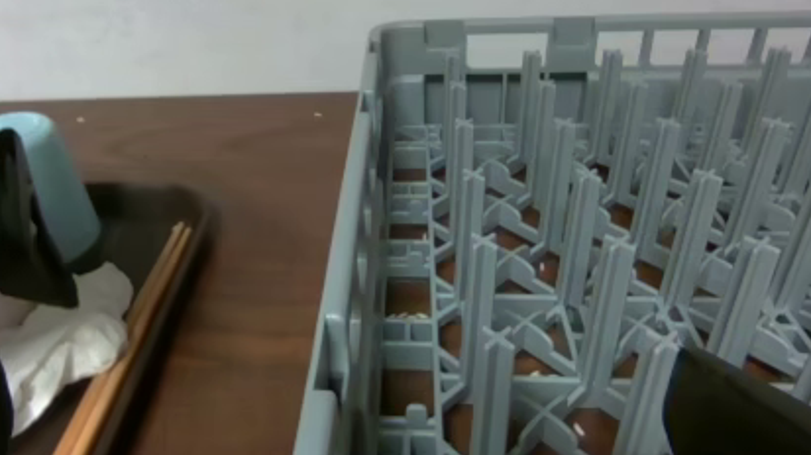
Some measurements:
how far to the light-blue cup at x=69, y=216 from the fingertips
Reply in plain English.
Looks like 349 mm.
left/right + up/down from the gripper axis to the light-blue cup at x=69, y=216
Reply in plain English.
The gripper should go 173 mm left and 119 mm down.
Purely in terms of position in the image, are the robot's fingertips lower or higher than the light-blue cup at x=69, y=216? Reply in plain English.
In the image, the robot's fingertips appear lower than the light-blue cup at x=69, y=216.
